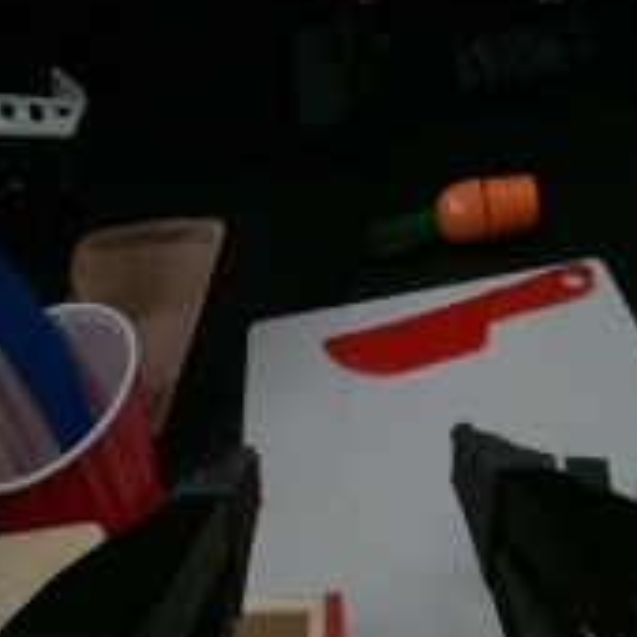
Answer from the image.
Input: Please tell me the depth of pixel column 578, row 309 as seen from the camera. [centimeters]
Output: 37.0 cm
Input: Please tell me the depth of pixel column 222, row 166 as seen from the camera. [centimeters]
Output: 59.4 cm
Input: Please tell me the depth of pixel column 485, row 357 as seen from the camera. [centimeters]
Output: 35.8 cm
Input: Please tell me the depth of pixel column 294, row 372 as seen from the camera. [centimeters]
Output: 38.1 cm
